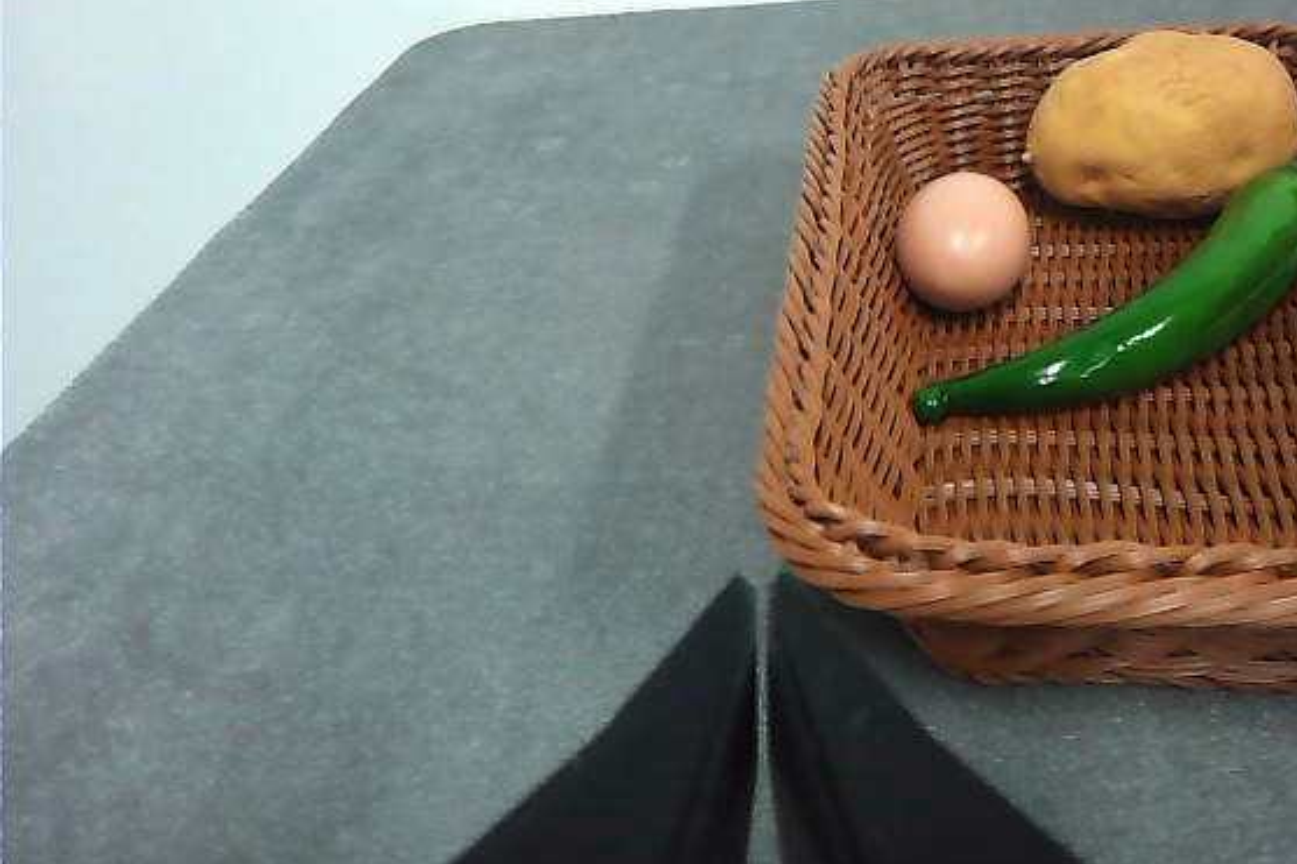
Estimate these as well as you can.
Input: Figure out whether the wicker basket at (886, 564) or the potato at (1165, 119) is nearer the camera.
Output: The wicker basket.
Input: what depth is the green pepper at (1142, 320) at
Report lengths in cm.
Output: About 30.2 cm.
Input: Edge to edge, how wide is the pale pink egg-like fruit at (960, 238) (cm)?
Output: About 4.3 cm.
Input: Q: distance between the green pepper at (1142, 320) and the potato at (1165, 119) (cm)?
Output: About 9.0 cm.
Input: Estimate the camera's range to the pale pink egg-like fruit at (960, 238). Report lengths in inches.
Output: About 13.0 in.
